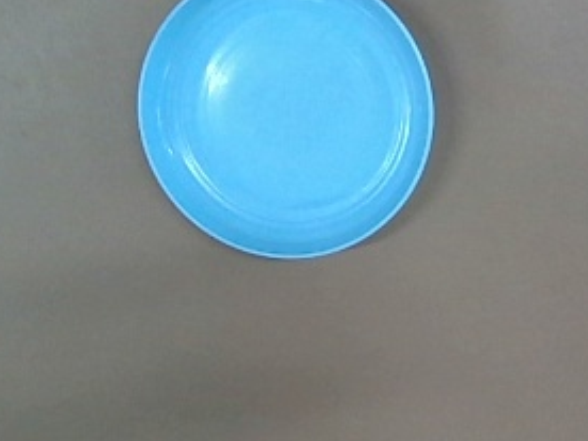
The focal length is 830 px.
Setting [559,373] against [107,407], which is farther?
[107,407]

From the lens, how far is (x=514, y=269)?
579 millimetres

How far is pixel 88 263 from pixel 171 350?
86mm

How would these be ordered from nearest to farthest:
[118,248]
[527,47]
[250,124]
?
[527,47] → [250,124] → [118,248]

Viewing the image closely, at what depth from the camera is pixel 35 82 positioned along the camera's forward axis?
61.1cm

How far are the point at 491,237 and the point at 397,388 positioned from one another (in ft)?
0.437

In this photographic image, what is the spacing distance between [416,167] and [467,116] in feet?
0.172

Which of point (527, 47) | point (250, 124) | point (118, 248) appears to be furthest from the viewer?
point (118, 248)

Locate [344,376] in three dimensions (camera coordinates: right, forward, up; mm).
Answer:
(38, 615, -115)

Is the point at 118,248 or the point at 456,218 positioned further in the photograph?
the point at 118,248

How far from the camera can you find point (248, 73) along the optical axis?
577 mm

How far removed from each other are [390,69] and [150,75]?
0.521 ft

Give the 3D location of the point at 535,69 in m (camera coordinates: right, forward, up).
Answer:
(0.166, 0.550, 0.105)

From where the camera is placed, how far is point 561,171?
1.837 feet

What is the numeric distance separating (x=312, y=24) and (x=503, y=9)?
130mm

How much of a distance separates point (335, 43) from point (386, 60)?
0.036 m

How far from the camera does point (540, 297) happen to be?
0.579m

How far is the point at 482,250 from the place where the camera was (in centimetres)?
58.0

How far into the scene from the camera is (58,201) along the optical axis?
24.61 inches

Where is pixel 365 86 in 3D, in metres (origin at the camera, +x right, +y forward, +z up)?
(0.050, 0.564, 0.092)

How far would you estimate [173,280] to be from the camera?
0.622 meters

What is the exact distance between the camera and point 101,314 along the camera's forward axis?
25.05 inches

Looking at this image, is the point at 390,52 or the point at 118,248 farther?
the point at 118,248
